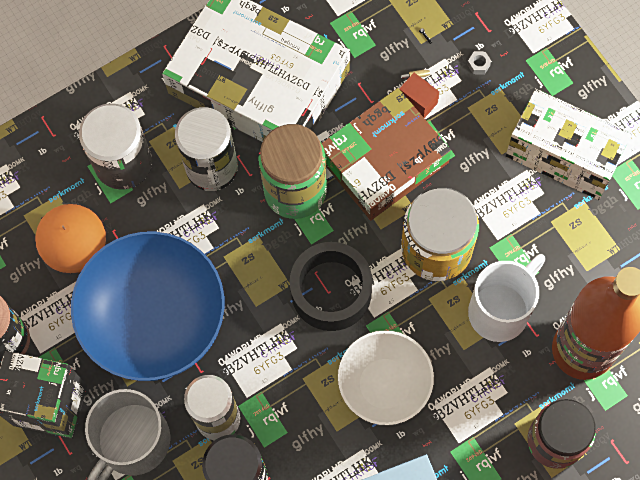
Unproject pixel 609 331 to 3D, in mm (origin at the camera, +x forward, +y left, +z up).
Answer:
(1492, -308, -97)

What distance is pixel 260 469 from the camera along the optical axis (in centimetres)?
154.2

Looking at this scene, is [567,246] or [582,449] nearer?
[582,449]

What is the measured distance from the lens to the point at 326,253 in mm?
1699

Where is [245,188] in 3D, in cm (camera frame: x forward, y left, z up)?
(176.7, 9.4, 6.5)

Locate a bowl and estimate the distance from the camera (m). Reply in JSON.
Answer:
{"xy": [147, 306], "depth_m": 1.719}

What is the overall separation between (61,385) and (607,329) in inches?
23.77

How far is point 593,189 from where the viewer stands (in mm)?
1729

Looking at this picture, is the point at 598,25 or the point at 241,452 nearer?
the point at 241,452

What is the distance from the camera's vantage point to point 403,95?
174.8 centimetres

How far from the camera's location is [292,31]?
1761 millimetres

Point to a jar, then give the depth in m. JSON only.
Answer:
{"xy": [439, 234], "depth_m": 1.626}

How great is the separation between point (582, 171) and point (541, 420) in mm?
317

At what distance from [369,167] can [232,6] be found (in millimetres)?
273

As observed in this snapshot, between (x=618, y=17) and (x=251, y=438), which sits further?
(x=618, y=17)

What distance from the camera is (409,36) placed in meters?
1.825

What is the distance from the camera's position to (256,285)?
1.729 meters

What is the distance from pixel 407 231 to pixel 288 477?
322mm

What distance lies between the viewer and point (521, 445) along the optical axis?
65.48 inches
